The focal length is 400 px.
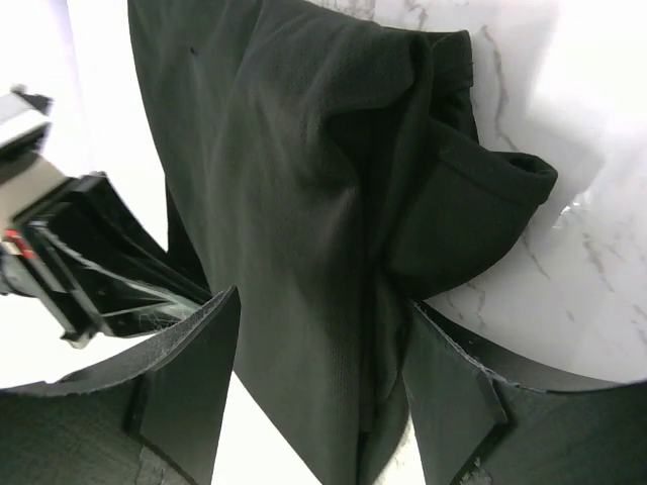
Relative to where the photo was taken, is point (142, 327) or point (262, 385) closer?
point (262, 385)

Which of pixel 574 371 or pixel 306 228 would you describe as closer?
pixel 574 371

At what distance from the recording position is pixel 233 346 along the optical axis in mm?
137

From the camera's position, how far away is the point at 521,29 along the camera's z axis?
0.324 feet

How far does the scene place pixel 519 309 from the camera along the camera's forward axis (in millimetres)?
114

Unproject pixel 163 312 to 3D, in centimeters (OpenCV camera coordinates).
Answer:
(-10.6, 4.6, 26.3)

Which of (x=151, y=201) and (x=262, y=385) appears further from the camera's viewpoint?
(x=151, y=201)

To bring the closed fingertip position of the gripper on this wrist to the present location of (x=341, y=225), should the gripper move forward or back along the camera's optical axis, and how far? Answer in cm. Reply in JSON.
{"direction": "back", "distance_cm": 2.7}

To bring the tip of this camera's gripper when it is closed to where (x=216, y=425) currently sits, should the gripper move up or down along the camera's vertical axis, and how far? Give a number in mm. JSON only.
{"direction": "down", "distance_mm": 33}

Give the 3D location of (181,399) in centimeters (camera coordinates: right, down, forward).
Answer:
(-3.1, 3.5, 8.7)

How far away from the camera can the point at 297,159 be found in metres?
0.12

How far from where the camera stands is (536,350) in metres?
0.11

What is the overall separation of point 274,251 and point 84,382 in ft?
0.33

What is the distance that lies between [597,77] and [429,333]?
72 millimetres

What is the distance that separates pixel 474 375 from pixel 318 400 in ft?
0.37

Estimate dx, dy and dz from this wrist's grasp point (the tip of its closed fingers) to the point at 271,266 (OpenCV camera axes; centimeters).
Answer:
(-2.0, -1.1, 2.2)

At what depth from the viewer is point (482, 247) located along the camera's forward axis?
0.361 ft

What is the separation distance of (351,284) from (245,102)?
3.13 inches

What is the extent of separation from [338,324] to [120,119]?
0.42 metres

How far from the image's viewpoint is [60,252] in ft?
0.74

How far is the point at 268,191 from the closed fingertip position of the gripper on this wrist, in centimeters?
4.5

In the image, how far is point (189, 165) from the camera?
22.9cm

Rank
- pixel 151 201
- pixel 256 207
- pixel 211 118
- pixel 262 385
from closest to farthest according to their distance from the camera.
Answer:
pixel 256 207, pixel 211 118, pixel 262 385, pixel 151 201

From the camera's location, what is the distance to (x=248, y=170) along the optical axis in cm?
16.5

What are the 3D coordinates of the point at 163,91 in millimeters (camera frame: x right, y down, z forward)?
(-90, -87, 224)

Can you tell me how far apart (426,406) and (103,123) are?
0.57 m

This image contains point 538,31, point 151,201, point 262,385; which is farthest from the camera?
point 151,201
